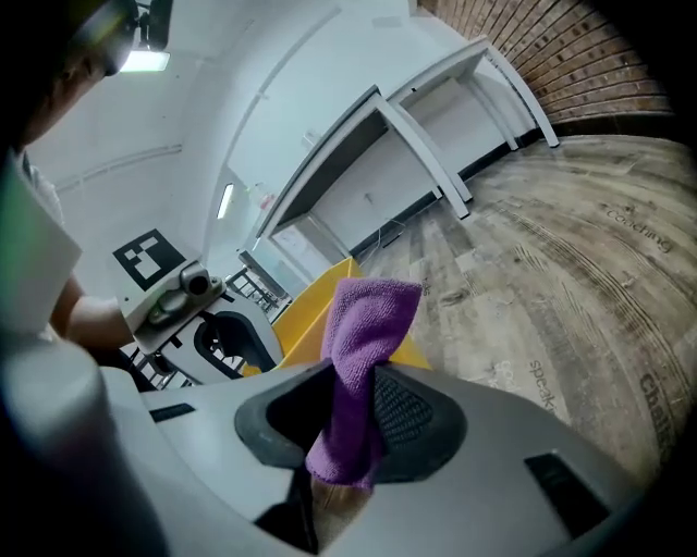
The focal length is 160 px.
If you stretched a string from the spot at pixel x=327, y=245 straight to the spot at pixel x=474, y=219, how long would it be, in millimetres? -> 1379
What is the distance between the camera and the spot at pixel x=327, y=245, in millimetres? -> 1725
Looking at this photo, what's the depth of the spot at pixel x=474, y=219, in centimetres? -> 62.3
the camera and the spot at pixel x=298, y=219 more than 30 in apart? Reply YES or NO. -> YES
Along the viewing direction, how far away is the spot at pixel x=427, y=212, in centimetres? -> 119.6
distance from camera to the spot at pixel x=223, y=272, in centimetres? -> 361.6
